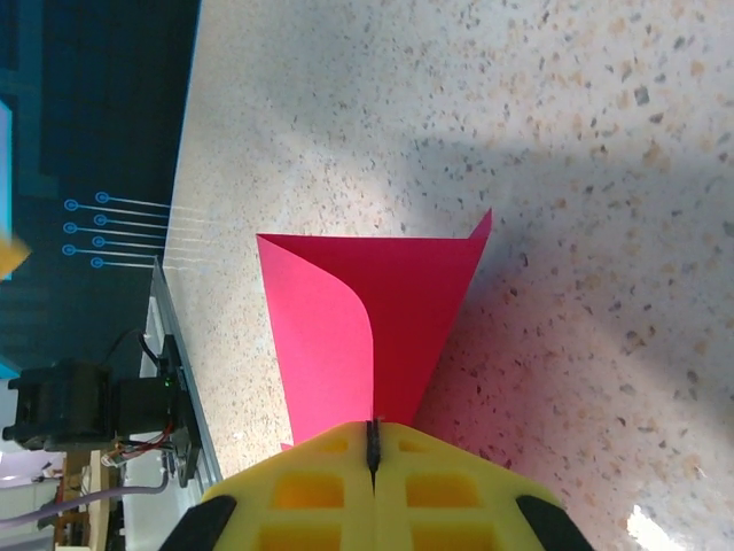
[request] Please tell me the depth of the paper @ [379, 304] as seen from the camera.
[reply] 119 mm.
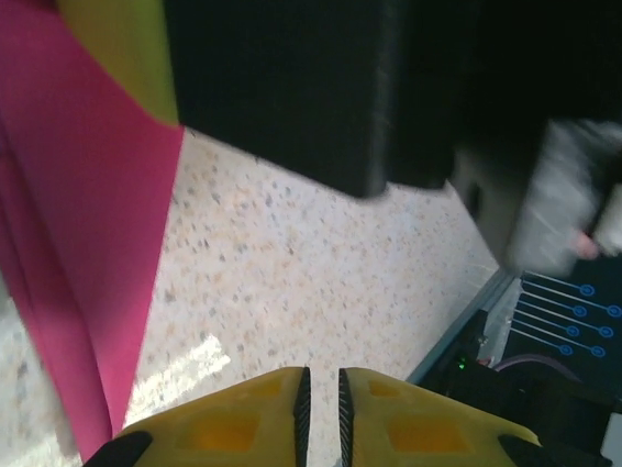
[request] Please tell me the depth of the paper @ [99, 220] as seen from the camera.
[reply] 103 mm.
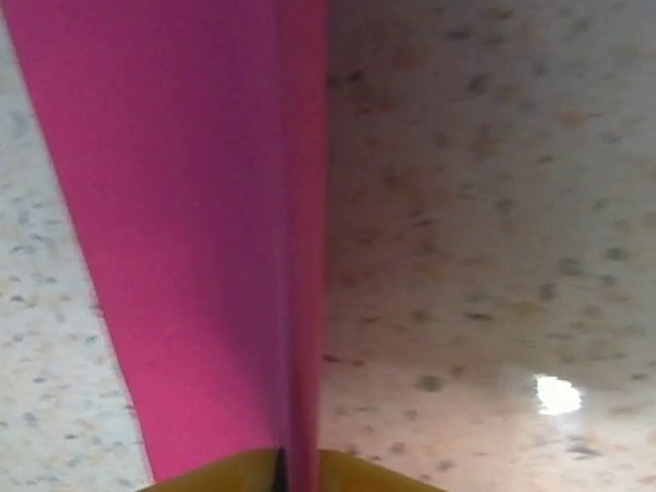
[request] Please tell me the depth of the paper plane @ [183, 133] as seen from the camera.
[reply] 109 mm.
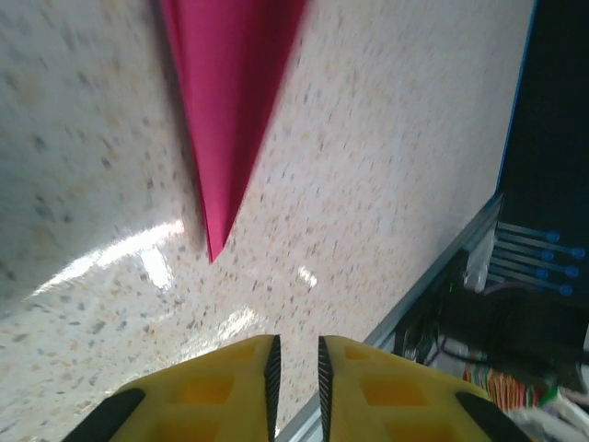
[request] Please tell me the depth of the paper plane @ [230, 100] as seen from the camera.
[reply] 132 mm.
